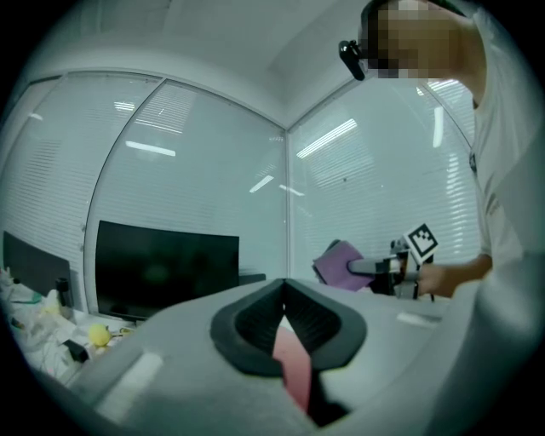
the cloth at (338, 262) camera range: 26 cm
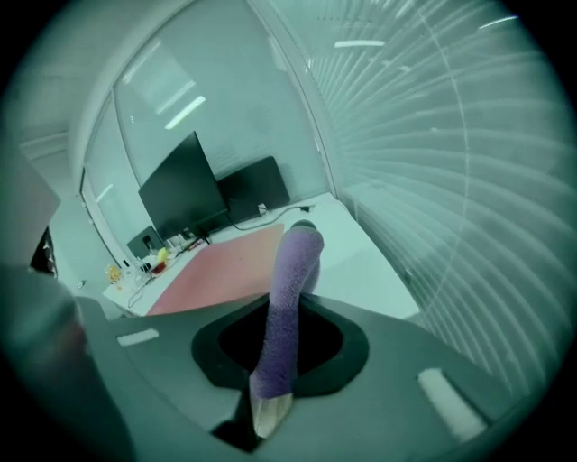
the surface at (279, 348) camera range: 8 cm
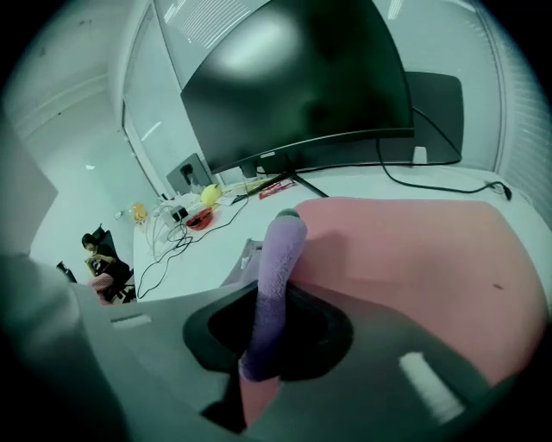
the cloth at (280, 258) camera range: 9 cm
